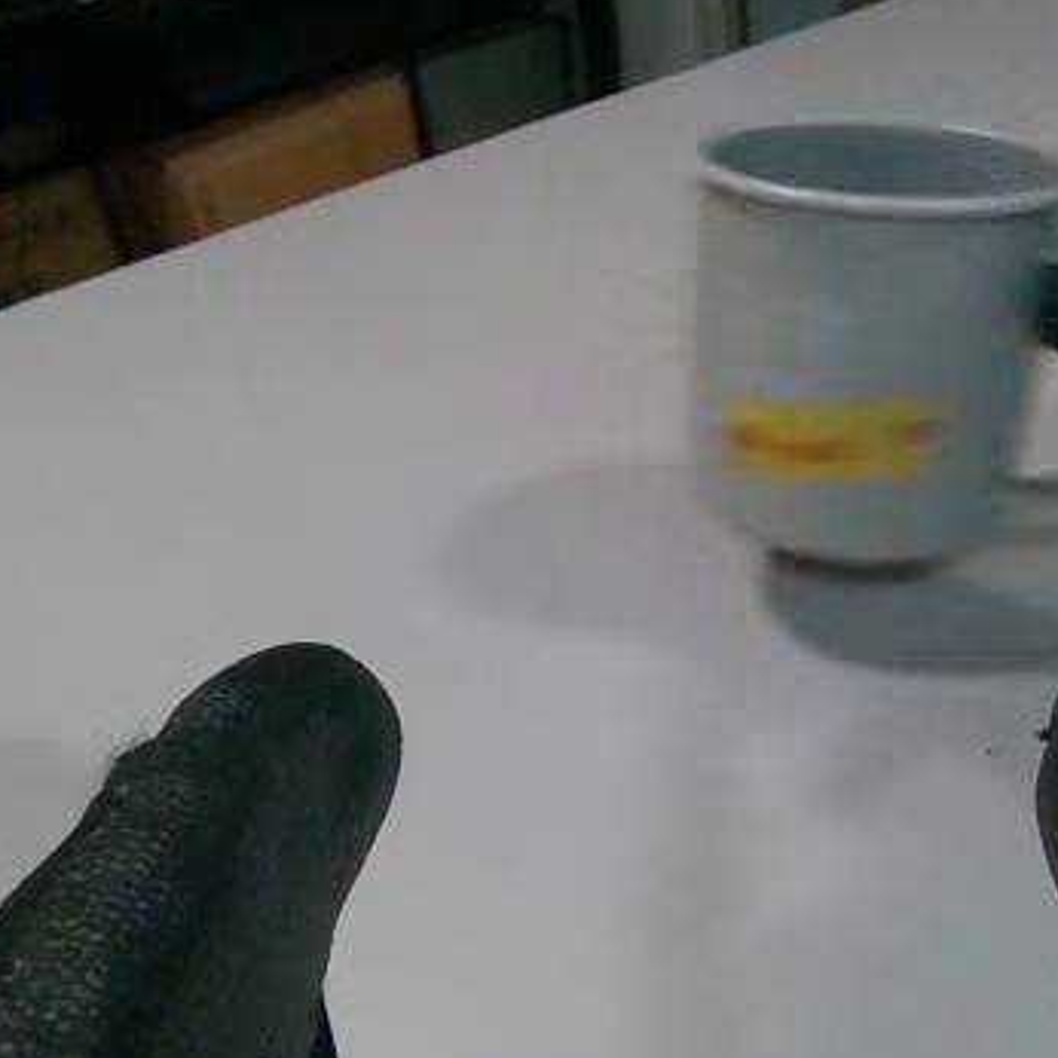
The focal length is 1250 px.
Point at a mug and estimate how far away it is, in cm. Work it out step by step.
Pixel: (876, 258)
Opposite edges: (698, 344), (1035, 344)
Span in pixels = 1035 - 698 = 337 px
Physical span: about 7.1 cm
Depth = focal length * physical span / span in pixels = 1250 * 7.1 / 337 = 26.3 cm
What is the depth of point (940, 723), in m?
0.27
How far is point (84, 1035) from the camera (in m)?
0.06
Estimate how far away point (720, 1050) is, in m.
0.21
